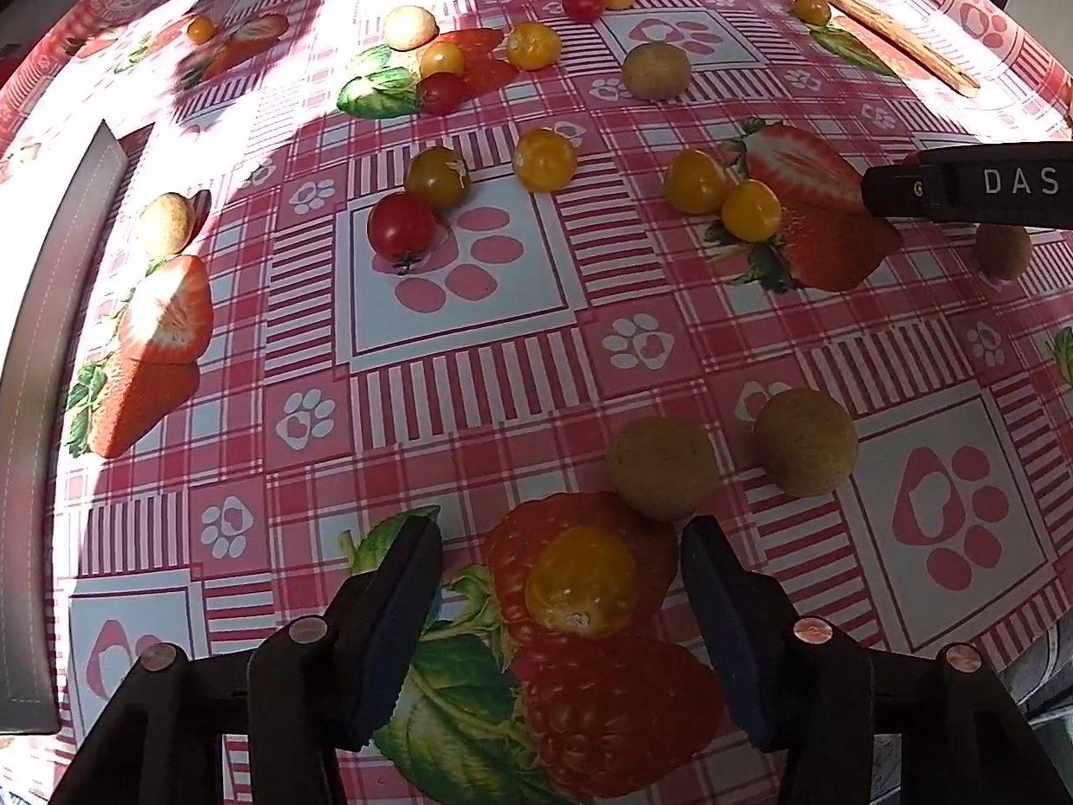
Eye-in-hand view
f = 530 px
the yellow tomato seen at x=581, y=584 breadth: 23 mm
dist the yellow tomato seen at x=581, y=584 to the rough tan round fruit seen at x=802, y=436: 60 mm
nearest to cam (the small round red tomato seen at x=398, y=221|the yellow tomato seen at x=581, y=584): the yellow tomato
